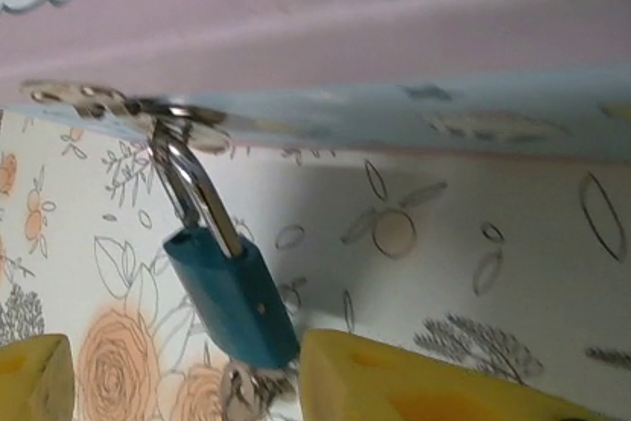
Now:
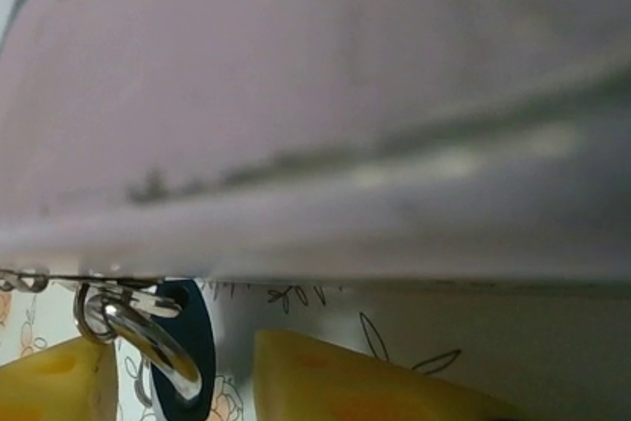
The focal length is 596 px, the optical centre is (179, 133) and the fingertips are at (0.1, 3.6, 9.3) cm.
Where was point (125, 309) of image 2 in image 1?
[183, 148]
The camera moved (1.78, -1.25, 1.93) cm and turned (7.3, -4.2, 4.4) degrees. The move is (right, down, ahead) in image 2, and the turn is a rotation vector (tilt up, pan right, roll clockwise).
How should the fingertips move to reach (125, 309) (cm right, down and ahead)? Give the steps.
In image 1: (183, 148)
Lens distortion: small
With the camera's turn undone = (183, 148) rotated by (-7.3, 4.2, -4.4) degrees = (231, 223)
Parallax in x = 231 − 125 = 106 px
Pixels from centre = 231 − 179 = 52 px
Depth = (focal length × move right − pixels from centre × move ahead) ÷ parallax = (596 × 1.78 − 52 × 1.93) ÷ 106 = (1060.88 − 100.36) ÷ 106 = 960.52 ÷ 106 = 9.1 cm
Right of the camera = (x − centre x) × depth ÷ focal length = (125 − 179) × 9.1 ÷ 596 = -0.8 cm
Down from the camera = (y − centre y) × depth ÷ focal length = (309 − 133) × 9.1 ÷ 596 = 2.7 cm
From the fingertips = (right, down, depth) − fingertips = (-0.8, 2.7, 9.1) − (0.1, 3.6, 9.3) = (-0.9, -0.9, -0.2) cm
Would the fingertips close on that exact spot? yes
